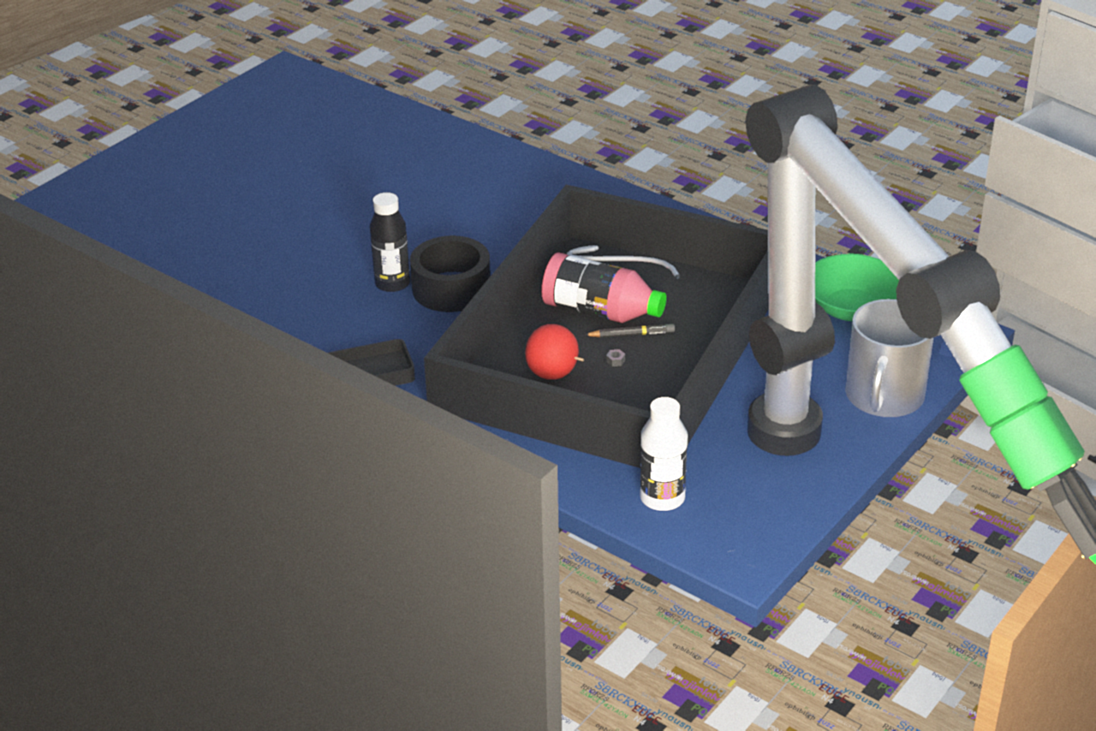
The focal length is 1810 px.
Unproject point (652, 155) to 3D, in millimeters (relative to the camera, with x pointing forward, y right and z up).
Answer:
(4253, 245, 495)

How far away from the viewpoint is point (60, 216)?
2434 millimetres

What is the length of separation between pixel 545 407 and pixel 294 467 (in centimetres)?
51.4

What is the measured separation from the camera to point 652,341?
2.186 metres

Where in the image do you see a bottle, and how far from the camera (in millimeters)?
(664, 456), 1904 millimeters

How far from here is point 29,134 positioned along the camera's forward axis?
437.7cm

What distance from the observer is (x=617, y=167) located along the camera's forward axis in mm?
4214

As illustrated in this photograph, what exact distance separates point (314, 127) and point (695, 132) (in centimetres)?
187.2

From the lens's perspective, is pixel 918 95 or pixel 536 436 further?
pixel 918 95

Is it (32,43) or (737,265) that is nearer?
(737,265)

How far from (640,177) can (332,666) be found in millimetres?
2625

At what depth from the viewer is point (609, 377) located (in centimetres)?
213.2

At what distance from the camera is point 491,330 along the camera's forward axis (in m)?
2.188

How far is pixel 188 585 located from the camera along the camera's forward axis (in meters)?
1.785

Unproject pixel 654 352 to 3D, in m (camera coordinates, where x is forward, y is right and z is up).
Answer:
(2.168, 0.128, 0.016)

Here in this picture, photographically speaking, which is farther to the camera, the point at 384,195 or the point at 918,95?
the point at 918,95

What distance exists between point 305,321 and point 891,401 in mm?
721

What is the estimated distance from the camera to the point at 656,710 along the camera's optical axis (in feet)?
9.521
